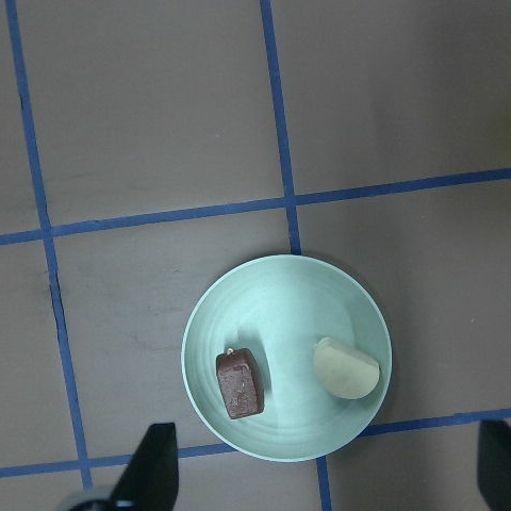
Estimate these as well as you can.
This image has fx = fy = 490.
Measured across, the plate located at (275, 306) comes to 19.7 cm.
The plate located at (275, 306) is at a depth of 48.4 cm.
